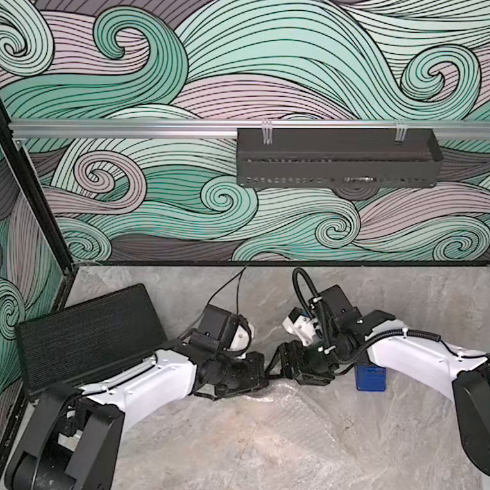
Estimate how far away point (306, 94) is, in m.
0.93
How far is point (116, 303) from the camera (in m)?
1.08
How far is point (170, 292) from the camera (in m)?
1.18
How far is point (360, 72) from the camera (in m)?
0.90
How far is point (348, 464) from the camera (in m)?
0.89
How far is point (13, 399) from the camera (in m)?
1.02
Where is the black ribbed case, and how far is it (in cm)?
(57, 351), 99.6 cm
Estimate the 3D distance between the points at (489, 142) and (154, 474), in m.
0.98
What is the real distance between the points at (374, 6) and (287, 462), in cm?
84.6
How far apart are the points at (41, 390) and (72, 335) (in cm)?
14.1
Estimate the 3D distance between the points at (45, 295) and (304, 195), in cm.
69.5
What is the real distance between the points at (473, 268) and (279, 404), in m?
0.71
